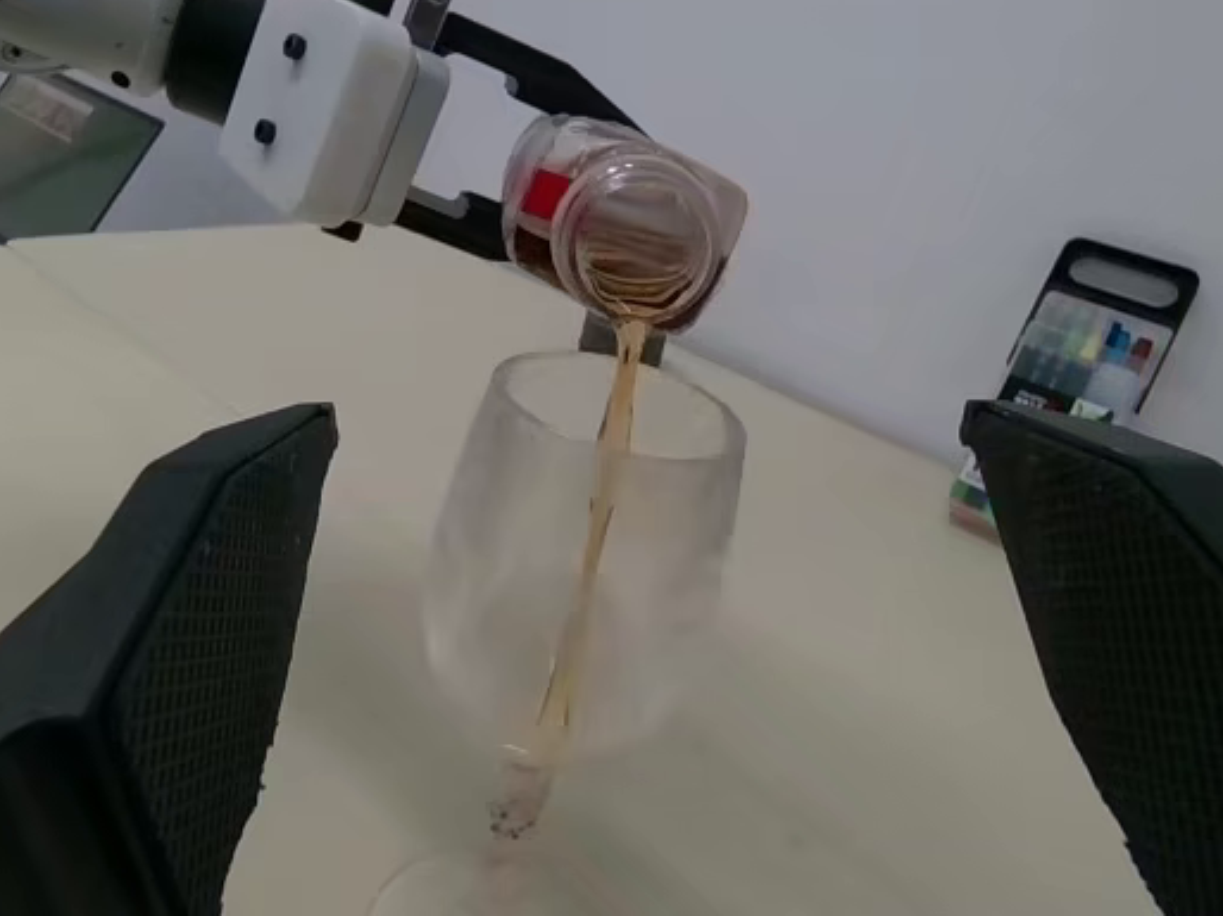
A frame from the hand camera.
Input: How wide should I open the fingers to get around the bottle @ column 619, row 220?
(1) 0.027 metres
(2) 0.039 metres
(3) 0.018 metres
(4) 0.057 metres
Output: (2)
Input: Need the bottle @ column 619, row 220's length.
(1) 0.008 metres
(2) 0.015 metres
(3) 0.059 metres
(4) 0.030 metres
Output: (3)
